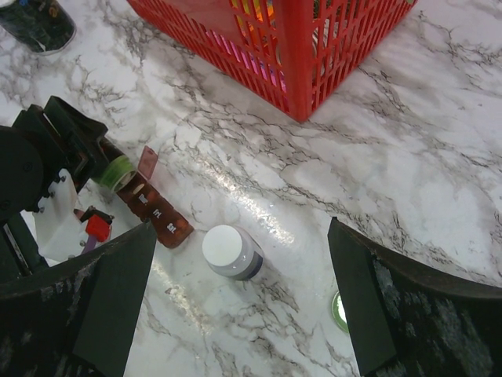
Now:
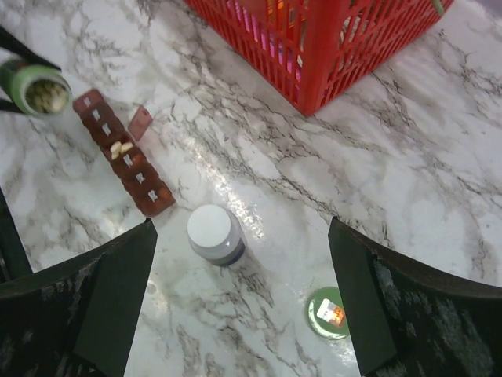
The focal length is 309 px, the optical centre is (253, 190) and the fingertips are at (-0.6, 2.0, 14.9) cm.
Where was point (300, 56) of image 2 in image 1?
[280, 69]
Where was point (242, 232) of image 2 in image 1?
[257, 245]
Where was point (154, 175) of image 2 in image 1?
[169, 208]
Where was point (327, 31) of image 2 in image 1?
[298, 45]
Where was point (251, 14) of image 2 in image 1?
[229, 40]
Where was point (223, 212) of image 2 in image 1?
[233, 230]
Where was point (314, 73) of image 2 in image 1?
[296, 83]
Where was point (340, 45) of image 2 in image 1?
[315, 53]
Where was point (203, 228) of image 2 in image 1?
[217, 248]
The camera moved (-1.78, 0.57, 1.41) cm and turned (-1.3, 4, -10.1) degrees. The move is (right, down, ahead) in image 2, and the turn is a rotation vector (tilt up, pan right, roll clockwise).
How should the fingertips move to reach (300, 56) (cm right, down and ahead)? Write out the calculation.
Match in image 1: (280, 69)
Lens distortion: small
Corrected for the turn = (280, 69) rotated by (1.3, -4, 10.1) degrees = (280, 66)
Shift in x = 280 − 300 = -20 px
Pixels from centre = 280 − 253 = 27 px
Depth = (focal length × move right − pixels from centre × move ahead) ÷ shift = (309 × (-1.78) − 27 × 1.41) ÷ (-20) = (-550.02 − 38.07) ÷ (-20) = -588.09 ÷ (-20) = 29.4 cm
Right of the camera = (x − centre x) × depth ÷ focal length = (300 − 253) × 29.4 ÷ 309 = 4.5 cm
Down from the camera = (y − centre y) × depth ÷ focal length = (56 − 190) × 29.4 ÷ 309 = -12.7 cm
From the fingertips = (right, down, depth) − fingertips = (4.5, -12.7, 29.4) − (-0.6, 2.0, 14.9) = (5.1, -14.7, 14.5) cm
Between the fingers? no
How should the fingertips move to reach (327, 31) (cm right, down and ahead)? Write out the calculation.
Match in image 1: (298, 45)
Lens distortion: small
Corrected for the turn = (298, 45) rotated by (1.3, -4, 10.1) degrees = (302, 46)
Shift in x = 302 − 327 = -25 px
Pixels from centre = 302 − 253 = 49 px
Depth = (focal length × move right − pixels from centre × move ahead) ÷ shift = (309 × (-1.78) − 49 × 1.41) ÷ (-25) = (-550.02 − 69.09) ÷ (-25) = -619.11 ÷ (-25) = 24.8 cm
Right of the camera = (x − centre x) × depth ÷ focal length = (327 − 253) × 24.8 ÷ 309 = 5.9 cm
Down from the camera = (y − centre y) × depth ÷ focal length = (31 − 190) × 24.8 ÷ 309 = -12.8 cm
From the fingertips = (right, down, depth) − fingertips = (5.9, -12.8, 24.8) − (-0.6, 2.0, 14.9) = (6.5, -14.8, 9.9) cm
Between the fingers? no
